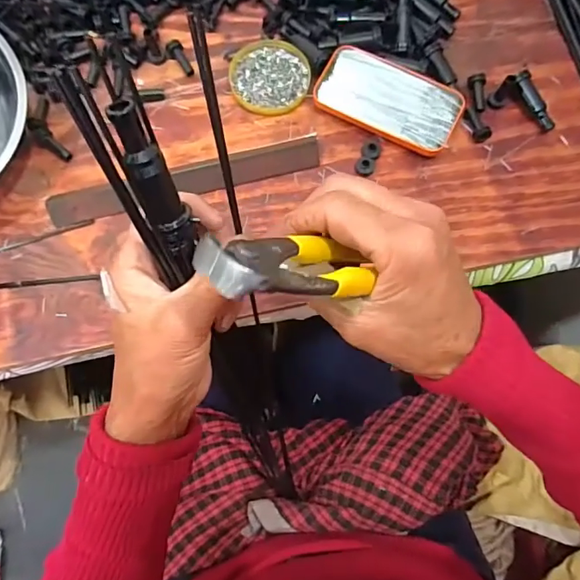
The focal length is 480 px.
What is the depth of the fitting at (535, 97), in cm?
49.8
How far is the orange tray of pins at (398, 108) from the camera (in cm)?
48.9
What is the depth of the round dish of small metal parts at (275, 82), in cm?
50.8
